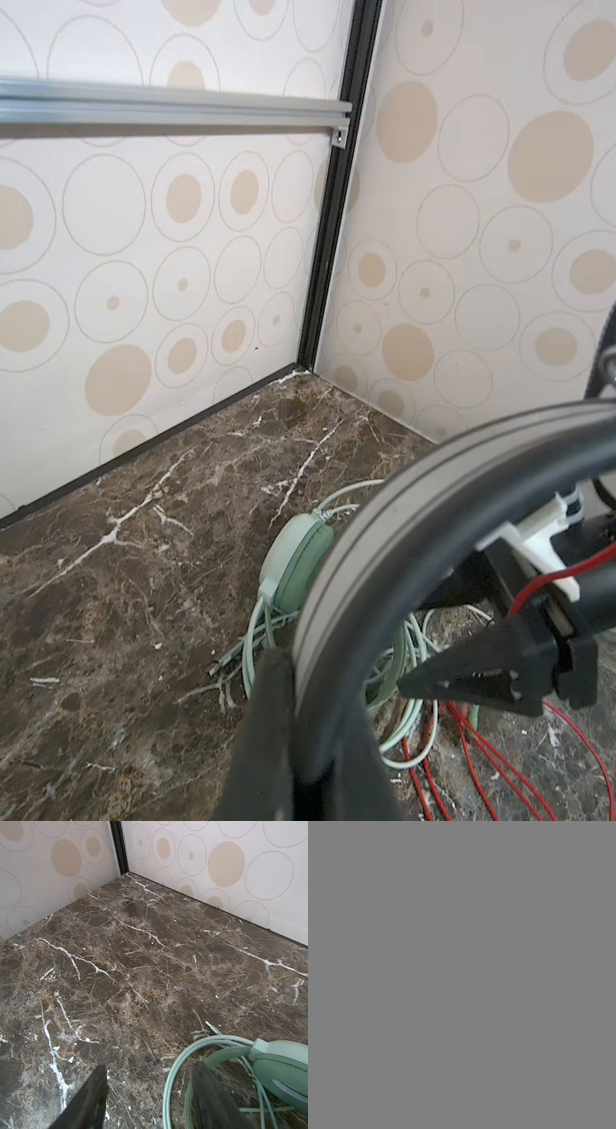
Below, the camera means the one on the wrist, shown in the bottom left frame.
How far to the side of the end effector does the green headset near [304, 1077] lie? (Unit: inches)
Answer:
Roughly 6.6 inches to the right for the green headset near [304, 1077].
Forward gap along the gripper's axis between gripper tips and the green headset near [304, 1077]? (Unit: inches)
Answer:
2.1 inches from the fingertips.
